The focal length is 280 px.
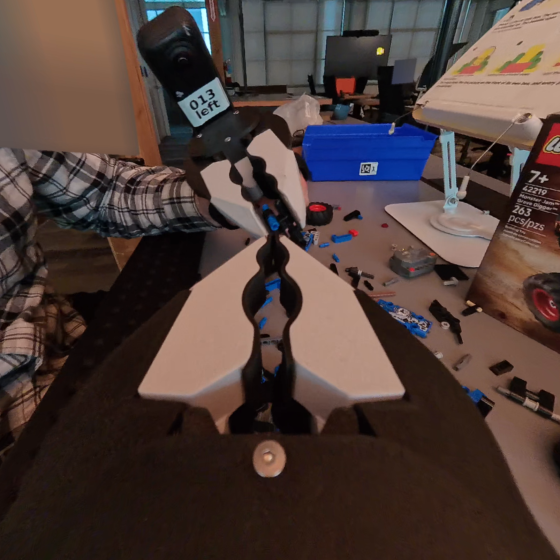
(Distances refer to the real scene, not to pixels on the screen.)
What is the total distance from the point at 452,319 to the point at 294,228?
220 mm

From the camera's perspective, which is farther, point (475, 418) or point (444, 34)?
point (444, 34)

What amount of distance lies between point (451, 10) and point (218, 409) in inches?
54.23

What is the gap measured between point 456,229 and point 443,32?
37.93 inches

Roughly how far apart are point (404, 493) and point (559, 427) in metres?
0.26

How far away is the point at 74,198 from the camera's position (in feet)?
1.21

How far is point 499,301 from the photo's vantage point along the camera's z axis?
29.5 cm

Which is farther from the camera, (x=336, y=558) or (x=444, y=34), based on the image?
(x=444, y=34)

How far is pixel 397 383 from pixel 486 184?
0.79m

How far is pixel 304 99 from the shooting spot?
101.9cm

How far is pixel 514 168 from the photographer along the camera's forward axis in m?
0.34

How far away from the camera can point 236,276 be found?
0.10 metres

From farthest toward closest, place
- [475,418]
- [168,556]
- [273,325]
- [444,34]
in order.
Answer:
[444,34], [273,325], [475,418], [168,556]

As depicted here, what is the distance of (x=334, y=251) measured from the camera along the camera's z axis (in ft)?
1.38

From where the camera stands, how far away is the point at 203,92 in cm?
22.5

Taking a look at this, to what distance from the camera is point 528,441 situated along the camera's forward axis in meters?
0.21

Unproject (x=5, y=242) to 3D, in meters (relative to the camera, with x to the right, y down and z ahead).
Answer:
(-0.250, -0.034, 0.247)

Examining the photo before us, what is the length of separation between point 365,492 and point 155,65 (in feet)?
0.85

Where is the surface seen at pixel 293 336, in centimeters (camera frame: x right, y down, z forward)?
(0.3, 1.5, 7.9)

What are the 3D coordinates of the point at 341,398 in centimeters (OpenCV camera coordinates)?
(1.4, 2.7, 6.6)

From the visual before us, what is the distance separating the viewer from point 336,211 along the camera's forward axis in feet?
1.79

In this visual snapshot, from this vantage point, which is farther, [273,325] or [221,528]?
[273,325]

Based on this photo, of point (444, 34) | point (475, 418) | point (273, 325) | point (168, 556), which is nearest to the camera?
point (168, 556)
